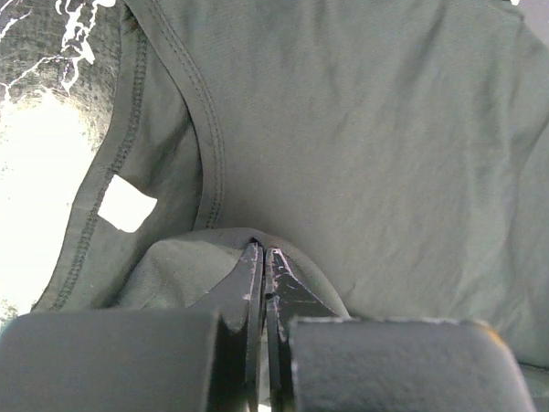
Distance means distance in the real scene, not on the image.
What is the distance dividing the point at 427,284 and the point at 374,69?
18.5cm

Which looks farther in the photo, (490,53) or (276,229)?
(490,53)

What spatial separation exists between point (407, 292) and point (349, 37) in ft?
0.674

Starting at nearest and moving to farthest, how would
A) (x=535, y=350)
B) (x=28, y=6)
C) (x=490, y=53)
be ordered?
(x=28, y=6), (x=490, y=53), (x=535, y=350)

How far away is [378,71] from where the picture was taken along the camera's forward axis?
234mm

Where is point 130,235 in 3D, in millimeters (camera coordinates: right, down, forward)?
(-84, 17, 206)

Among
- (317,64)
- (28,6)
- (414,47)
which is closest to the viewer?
(28,6)

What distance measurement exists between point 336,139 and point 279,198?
5.4 cm

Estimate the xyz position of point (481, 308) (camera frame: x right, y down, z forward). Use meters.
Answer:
(0.200, 0.099, 0.342)

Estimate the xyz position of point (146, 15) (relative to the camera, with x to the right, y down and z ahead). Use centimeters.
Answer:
(-6.5, -9.6, 17.8)

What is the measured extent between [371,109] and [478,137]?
104 mm

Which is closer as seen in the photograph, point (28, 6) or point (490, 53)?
point (28, 6)

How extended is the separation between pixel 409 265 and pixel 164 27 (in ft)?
0.803

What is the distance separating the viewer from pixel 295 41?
209 mm

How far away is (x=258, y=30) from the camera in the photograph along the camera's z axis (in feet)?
0.657

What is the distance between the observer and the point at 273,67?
0.209 meters

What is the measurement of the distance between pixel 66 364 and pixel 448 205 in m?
0.303

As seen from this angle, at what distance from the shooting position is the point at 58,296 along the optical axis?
20.1 centimetres

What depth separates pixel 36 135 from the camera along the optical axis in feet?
0.579

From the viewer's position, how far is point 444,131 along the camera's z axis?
0.266 metres

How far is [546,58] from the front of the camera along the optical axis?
28.2cm

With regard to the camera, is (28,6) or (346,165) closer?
(28,6)

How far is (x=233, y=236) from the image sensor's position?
20.4 cm
